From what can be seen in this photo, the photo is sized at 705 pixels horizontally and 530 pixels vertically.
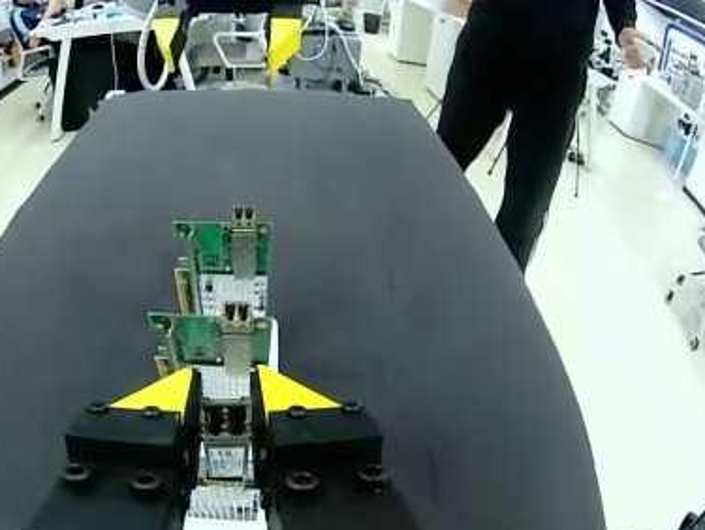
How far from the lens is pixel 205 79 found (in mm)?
2302

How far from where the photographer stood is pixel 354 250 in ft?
1.511

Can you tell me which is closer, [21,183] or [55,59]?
[21,183]

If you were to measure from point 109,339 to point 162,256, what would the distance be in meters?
0.121

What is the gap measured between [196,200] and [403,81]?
3.283 meters

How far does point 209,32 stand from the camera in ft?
7.185

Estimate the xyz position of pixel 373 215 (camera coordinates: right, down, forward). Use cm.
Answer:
(2.8, -6.3, 51.5)

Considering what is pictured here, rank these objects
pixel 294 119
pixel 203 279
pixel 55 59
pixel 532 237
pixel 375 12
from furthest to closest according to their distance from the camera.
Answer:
1. pixel 375 12
2. pixel 55 59
3. pixel 532 237
4. pixel 294 119
5. pixel 203 279

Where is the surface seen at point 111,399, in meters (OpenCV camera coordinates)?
(-0.193, 0.120, 0.277)

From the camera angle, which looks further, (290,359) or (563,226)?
(563,226)

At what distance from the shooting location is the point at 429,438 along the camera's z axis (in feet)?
1.023

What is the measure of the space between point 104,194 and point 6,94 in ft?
12.381

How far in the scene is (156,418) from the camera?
0.248ft

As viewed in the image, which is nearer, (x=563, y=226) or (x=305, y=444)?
(x=305, y=444)

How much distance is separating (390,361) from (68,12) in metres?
2.893

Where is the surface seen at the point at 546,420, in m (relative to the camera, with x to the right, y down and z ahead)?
(0.198, 0.149, 0.335)

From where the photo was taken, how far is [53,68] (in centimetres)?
183.4

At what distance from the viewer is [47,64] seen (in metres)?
1.986

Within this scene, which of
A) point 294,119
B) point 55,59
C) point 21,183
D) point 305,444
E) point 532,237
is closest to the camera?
point 305,444

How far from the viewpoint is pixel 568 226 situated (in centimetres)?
203.7

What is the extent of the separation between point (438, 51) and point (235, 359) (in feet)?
10.954

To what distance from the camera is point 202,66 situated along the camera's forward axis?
7.445 feet

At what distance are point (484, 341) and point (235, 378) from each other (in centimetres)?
27.2
